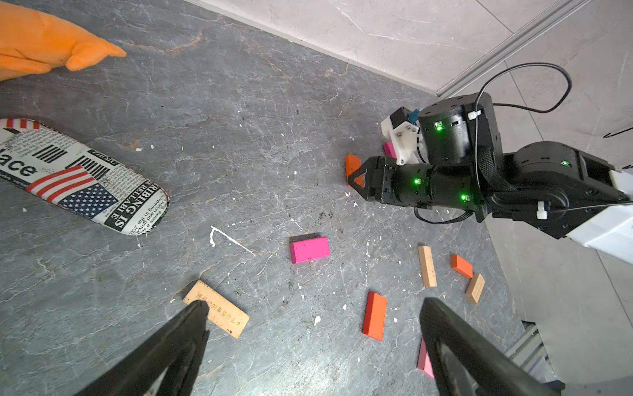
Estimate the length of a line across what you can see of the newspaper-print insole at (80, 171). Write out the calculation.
Physical size ≈ 6.3 cm
Endpoints: (63, 208), (91, 148)
Apparent size = √((91 − 63)² + (208 − 148)²) = 66 px
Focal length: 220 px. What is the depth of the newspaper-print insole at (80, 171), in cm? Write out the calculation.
Distance from the camera = focal length × physical size / apparent size = 220 × 6.3 / 66 = 21.0 cm
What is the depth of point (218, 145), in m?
0.329
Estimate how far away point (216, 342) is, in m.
0.257
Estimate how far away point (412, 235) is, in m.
0.485
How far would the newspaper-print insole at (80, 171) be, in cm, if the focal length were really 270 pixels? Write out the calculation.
Distance from the camera = focal length × physical size / apparent size = 270 × 6.3 / 66 = 25.8 cm
